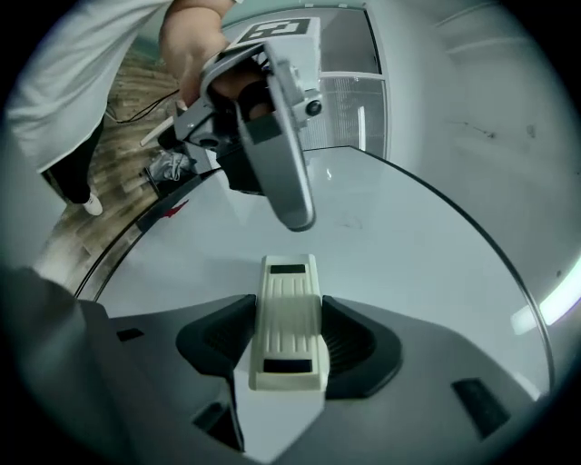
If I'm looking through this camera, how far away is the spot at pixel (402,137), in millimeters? The spot at pixel (402,137) sits about 1117 mm away.
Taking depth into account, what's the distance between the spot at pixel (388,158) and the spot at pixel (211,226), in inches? The distance is about 72.2 in.
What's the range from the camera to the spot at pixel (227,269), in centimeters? Estimated at 17.9 cm.
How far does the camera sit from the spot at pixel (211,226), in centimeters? I'd estimate 27.7 cm.
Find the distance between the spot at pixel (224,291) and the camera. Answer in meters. I'd say 0.153 m.
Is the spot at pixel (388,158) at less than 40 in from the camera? No
